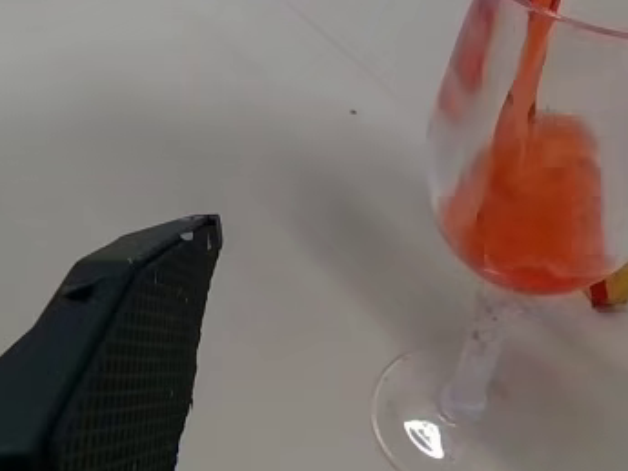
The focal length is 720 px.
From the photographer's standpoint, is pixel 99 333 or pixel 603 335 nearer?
pixel 99 333

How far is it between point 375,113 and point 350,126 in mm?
23

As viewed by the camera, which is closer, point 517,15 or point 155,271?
point 155,271

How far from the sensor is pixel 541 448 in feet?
0.889

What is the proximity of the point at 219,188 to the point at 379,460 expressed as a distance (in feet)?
0.520

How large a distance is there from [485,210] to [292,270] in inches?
5.78

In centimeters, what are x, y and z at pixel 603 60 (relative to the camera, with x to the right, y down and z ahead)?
(6.6, -3.9, 15.5)

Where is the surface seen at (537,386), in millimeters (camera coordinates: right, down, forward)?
(92, 61, 292)

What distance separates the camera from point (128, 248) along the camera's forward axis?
0.290ft

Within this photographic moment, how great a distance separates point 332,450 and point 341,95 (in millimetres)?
235

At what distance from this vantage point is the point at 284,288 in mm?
319

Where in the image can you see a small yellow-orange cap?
(610, 286)

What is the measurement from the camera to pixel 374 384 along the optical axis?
0.940 feet

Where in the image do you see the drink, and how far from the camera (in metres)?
[528,208], 0.184 metres

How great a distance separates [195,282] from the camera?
0.098 m

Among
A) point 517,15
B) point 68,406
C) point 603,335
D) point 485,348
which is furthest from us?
point 603,335

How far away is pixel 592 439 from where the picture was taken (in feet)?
0.902

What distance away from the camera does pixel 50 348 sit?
0.232 feet

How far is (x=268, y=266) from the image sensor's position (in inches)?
12.88
